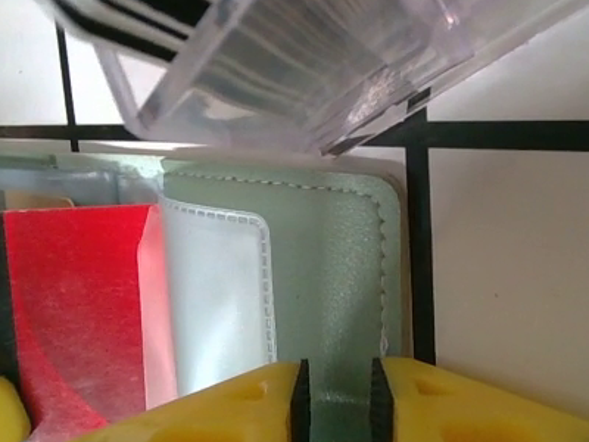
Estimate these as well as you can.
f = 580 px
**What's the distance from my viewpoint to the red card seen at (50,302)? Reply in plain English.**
Estimated at 13.3 centimetres.

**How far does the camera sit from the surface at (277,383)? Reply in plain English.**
8.2 centimetres, roughly.

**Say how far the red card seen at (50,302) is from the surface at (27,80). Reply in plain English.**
I'd say 6.6 centimetres.

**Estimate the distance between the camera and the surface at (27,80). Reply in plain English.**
I'd say 16.1 centimetres.

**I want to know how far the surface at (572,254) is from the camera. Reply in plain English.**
Approximately 7.5 centimetres.

